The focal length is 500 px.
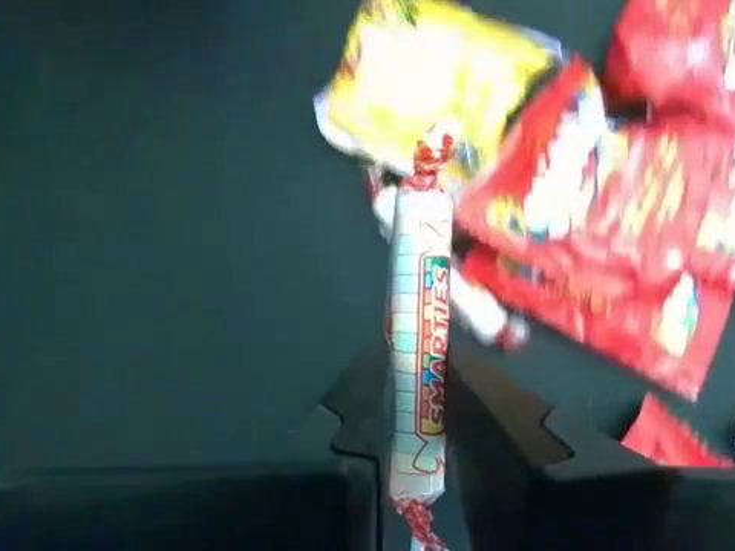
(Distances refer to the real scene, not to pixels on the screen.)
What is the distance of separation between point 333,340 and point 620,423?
0.100 m

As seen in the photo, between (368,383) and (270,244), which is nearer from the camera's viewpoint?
(368,383)

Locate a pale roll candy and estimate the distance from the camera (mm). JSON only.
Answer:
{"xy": [421, 368], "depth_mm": 97}

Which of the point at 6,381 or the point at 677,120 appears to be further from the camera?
the point at 6,381

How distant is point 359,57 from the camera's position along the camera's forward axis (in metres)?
0.189

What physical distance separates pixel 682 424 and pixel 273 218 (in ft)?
0.519

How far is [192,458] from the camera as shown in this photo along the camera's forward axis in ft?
0.583

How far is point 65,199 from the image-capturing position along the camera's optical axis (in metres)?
0.210

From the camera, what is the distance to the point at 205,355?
0.185 metres

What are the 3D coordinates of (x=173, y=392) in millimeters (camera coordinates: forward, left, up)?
(184, 71, -43)

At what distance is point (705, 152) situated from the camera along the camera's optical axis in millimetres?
161

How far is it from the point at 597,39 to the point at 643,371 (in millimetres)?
127

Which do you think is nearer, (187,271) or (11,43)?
(187,271)

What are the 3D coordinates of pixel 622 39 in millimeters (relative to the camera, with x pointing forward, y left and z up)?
(181, -95, 88)

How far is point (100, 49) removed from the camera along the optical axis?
225 millimetres

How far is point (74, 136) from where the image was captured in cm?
21.6

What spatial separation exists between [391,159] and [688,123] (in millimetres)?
103

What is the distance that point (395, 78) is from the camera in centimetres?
18.4
